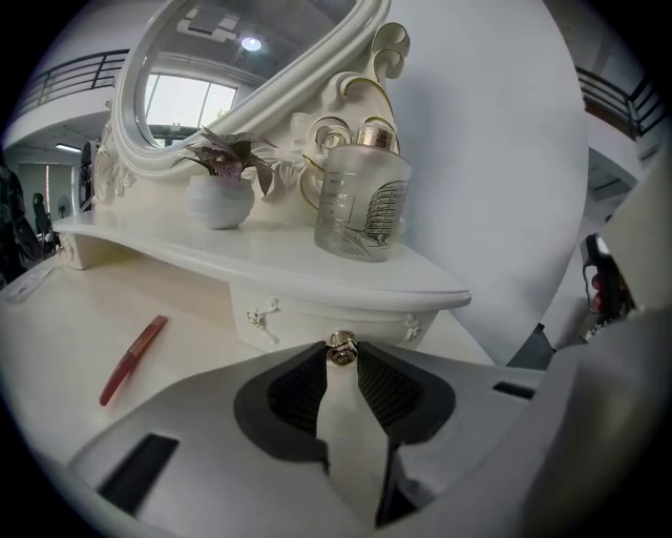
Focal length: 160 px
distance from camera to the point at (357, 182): 9.0 cm
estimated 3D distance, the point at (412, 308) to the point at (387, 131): 12.1 cm
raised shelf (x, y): (263, 267)
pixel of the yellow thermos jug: no yellow thermos jug in this image
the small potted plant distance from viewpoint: 9.2 cm
